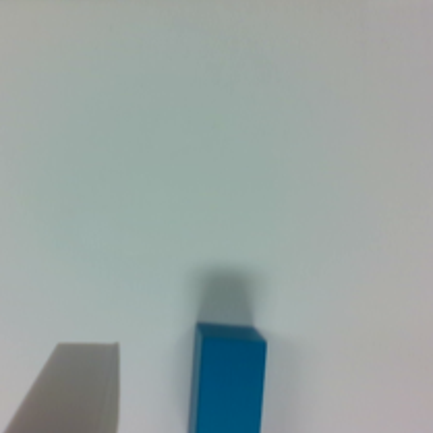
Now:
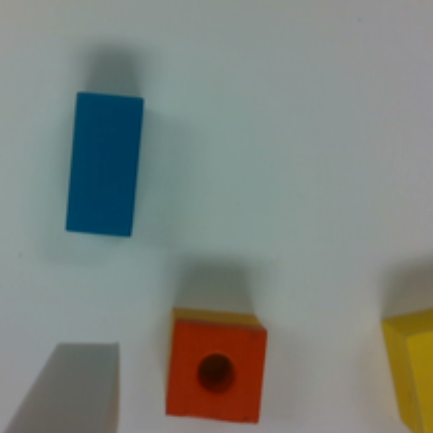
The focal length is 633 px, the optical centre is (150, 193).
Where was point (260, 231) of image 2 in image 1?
out of view
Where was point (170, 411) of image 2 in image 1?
out of view
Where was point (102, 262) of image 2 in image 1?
out of view
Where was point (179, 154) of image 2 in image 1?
[290, 373]
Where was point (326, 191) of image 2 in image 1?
out of view
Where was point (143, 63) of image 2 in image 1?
[254, 286]
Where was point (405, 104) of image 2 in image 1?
out of view
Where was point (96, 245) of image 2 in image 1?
out of view
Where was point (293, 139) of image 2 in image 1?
[400, 358]
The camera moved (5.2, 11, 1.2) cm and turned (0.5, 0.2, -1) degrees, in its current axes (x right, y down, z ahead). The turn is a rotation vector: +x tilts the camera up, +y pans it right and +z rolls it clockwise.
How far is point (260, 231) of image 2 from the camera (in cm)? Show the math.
Match in image 1: out of view, so can't triangulate
Depth ≈ 30.1 cm
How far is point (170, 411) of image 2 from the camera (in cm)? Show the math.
Match in image 1: out of view, so can't triangulate
Depth ≈ 27.3 cm
